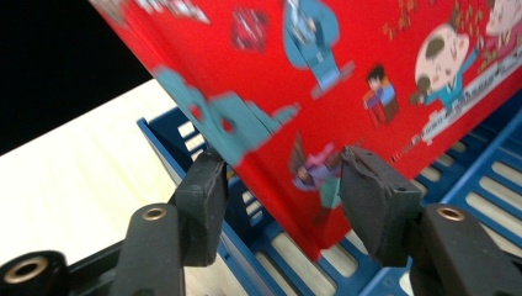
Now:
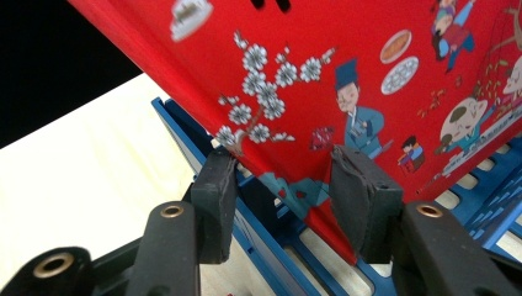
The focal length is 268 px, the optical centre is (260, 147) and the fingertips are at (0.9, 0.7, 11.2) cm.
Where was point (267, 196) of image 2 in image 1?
[241, 204]
